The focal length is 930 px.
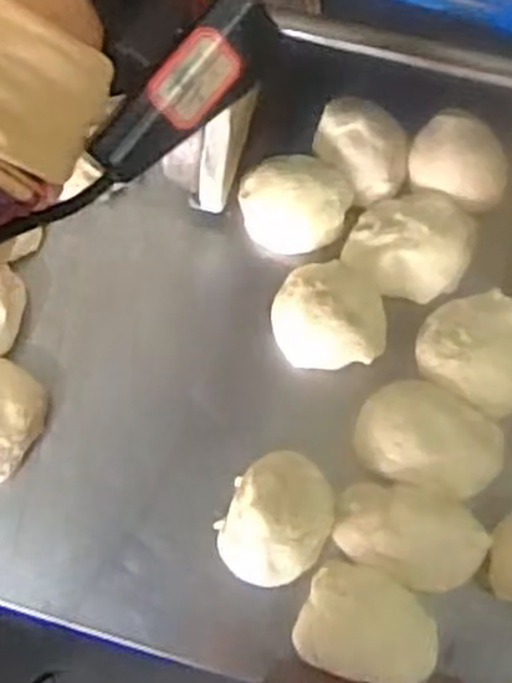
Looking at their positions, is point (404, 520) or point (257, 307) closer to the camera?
point (404, 520)

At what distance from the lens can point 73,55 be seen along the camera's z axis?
0.761 ft

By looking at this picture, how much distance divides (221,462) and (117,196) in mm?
195

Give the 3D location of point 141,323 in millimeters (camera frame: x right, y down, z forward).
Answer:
(-77, -13, 627)

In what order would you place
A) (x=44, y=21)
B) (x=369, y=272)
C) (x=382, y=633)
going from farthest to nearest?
1. (x=369, y=272)
2. (x=382, y=633)
3. (x=44, y=21)

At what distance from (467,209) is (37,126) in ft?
1.43

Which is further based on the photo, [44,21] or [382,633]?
[382,633]

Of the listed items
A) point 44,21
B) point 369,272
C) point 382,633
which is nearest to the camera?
point 44,21

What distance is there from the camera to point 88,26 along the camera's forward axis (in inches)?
9.19

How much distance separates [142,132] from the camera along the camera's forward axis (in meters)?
0.28

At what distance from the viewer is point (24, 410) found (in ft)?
1.91

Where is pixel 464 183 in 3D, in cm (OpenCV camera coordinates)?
(14.0, -10.7, 62.0)

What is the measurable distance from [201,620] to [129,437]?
12.1cm

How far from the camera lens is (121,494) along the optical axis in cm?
60.3

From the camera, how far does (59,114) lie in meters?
0.24

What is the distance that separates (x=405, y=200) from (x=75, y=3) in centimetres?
42.0

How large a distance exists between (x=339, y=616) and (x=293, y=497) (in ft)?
0.23

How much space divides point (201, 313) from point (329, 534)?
6.58 inches

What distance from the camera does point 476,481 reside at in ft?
1.90

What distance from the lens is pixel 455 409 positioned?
1.900 ft

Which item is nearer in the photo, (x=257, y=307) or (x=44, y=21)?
(x=44, y=21)

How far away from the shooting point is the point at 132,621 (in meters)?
0.58

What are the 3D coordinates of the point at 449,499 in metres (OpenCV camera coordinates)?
(0.114, 0.093, 0.563)
